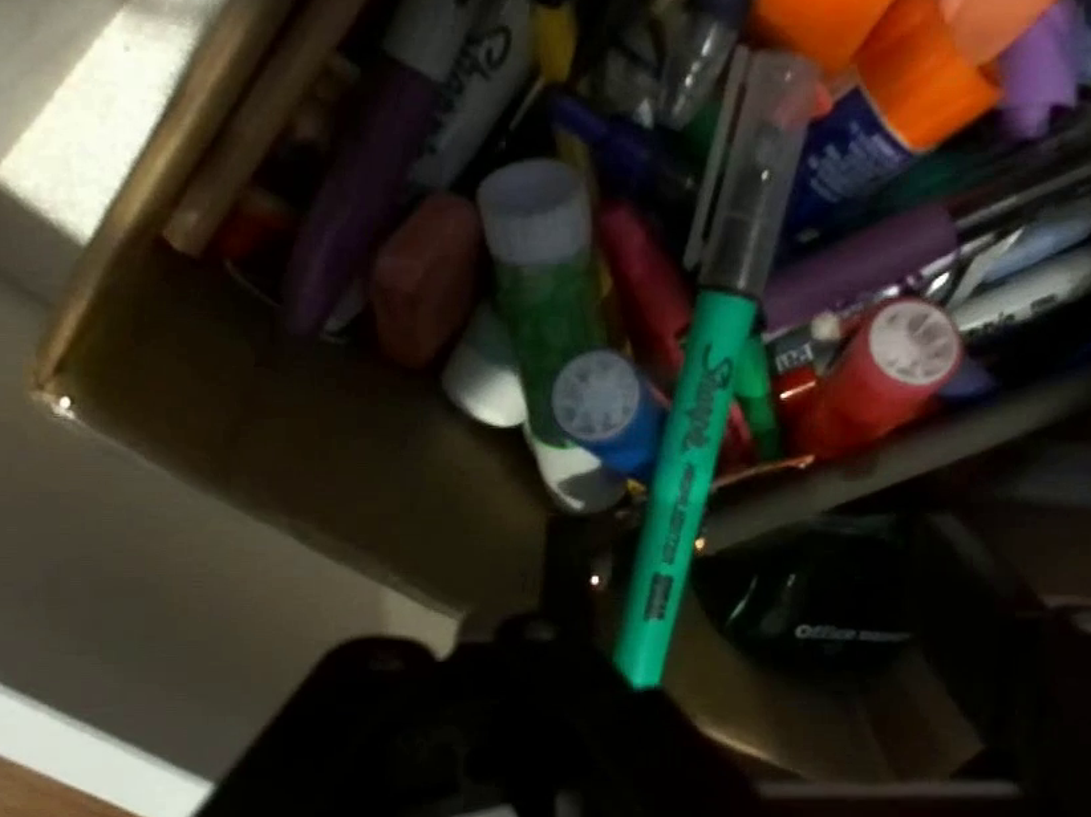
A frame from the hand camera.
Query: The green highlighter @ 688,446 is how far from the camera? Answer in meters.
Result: The green highlighter @ 688,446 lies at roughly 0.173m from the camera.
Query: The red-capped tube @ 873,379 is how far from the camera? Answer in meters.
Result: The red-capped tube @ 873,379 lies at roughly 0.185m from the camera.
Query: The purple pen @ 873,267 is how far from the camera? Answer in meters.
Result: The purple pen @ 873,267 lies at roughly 0.180m from the camera.
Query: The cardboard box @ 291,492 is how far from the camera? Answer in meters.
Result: The cardboard box @ 291,492 lies at roughly 0.156m from the camera.
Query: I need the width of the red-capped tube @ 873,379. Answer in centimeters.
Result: For the red-capped tube @ 873,379, the width is 2.0cm.
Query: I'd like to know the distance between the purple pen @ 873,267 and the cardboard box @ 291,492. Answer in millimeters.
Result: From the purple pen @ 873,267 to the cardboard box @ 291,492 it is 111mm.
